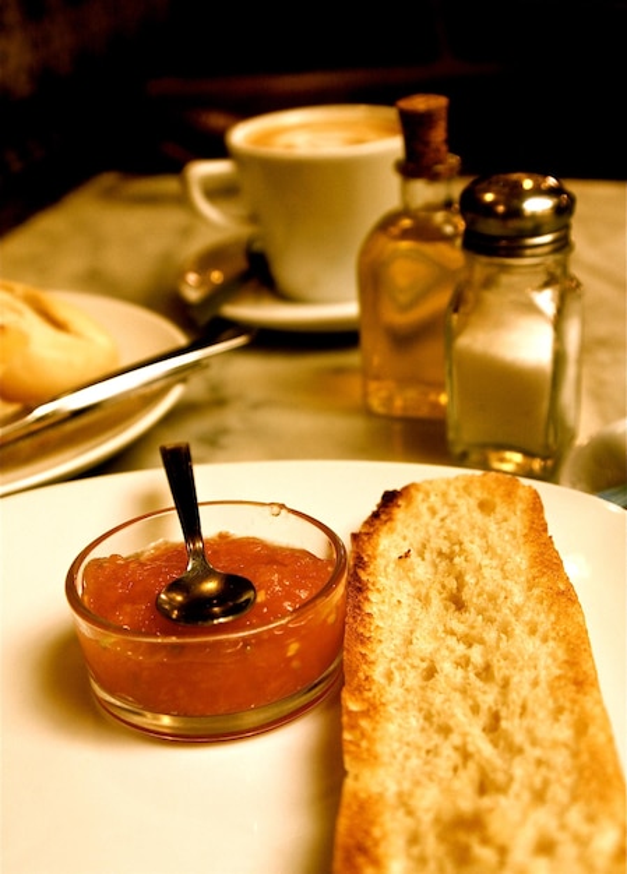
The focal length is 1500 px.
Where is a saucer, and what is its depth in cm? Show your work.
Position in the image: (260, 296)
Edges: (182, 268), (355, 330)
Apparent size = sqrt((355 - 182)^2 + (330 - 268)^2) = 184 px
Actual size ≈ 7.9 cm
Depth = focal length * actual size / apparent size = 1500 * 7.9 / 184 = 64.4 cm
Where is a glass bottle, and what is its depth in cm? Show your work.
Position in the image: (411, 272)
Edges: (397, 415), (430, 97)
Apparent size = sqrt((430 - 397)^2 + (415 - 97)^2) = 320 px
Actual size ≈ 11.7 cm
Depth = focal length * actual size / apparent size = 1500 * 11.7 / 320 = 54.8 cm
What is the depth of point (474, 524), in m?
0.455
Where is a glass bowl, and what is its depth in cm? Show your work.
Position in the image: (217, 655)
Edges: (80, 641), (342, 605)
Apparent size = sqrt((342 - 80)^2 + (641 - 605)^2) = 264 px
Actual size ≈ 7.3 cm
Depth = focal length * actual size / apparent size = 1500 * 7.3 / 264 = 41.5 cm
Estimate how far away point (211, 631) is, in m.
0.409
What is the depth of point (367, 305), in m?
0.558
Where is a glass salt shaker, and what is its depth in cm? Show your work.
Position in the image: (515, 330)
Edges: (510, 472), (518, 173)
Apparent size = sqrt((518 - 510)^2 + (472 - 173)^2) = 299 px
Actual size ≈ 10.1 cm
Depth = focal length * actual size / apparent size = 1500 * 10.1 / 299 = 50.7 cm
